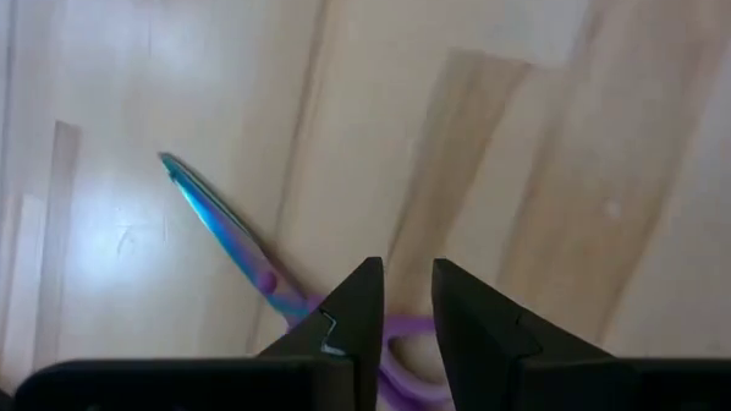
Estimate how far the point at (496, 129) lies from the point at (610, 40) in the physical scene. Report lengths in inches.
1.7 in
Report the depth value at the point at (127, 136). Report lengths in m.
0.211 m
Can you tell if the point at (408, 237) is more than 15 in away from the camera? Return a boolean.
false
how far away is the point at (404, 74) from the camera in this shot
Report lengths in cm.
15.2 cm
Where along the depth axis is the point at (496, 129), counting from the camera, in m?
0.142 m
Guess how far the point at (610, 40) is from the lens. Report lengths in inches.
4.9 in
